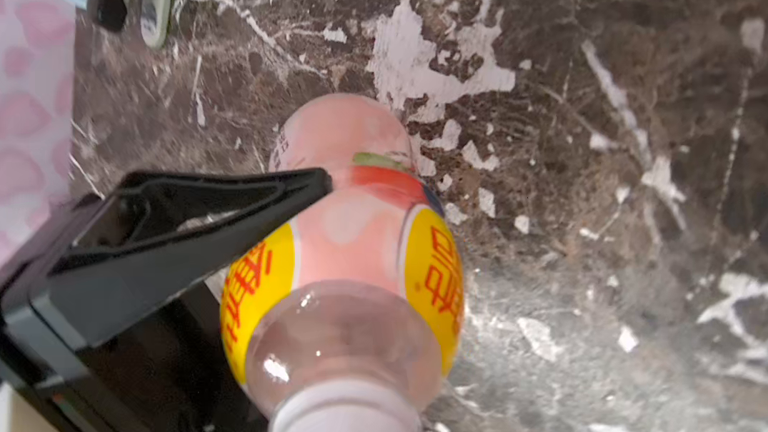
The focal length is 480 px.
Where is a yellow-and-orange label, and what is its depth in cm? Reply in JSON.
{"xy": [261, 275], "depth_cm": 12.4}
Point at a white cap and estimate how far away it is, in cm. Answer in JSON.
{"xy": [346, 426], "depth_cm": 8.6}
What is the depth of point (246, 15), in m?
0.368
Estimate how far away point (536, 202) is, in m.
0.235
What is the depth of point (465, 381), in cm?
27.0
